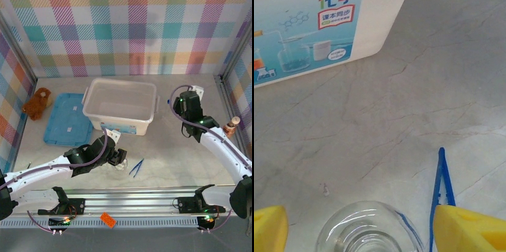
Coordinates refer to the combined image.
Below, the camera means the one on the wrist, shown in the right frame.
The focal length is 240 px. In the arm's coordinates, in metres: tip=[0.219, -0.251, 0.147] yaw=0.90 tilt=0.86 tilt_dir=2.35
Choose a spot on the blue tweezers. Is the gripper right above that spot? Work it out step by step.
Blue tweezers: pixel (437, 186)
Spot straight below the gripper: (339, 223)
Gap right in the image ≈ 0.093 m
Gap up in the image ≈ 0.032 m
Image right, in the arm's axes = (cos(yaw), sin(yaw)) = (cos(0.90), sin(0.90)) = (0.622, 0.783)
Image up, in the arm's axes = (-sin(yaw), cos(yaw)) = (-0.783, 0.622)
Move = gap right · image right + gap up · image up = 0.093 · (0.622, 0.783) + 0.032 · (-0.783, 0.622) = (0.033, 0.093) m
Goal = tip + move = (0.219, -0.251) + (0.033, 0.093) = (0.252, -0.158) m
Distance to move = √(0.033² + 0.093²) = 0.099 m
Lined up (within 0.02 m)? 0.099 ≥ 0.02, so no
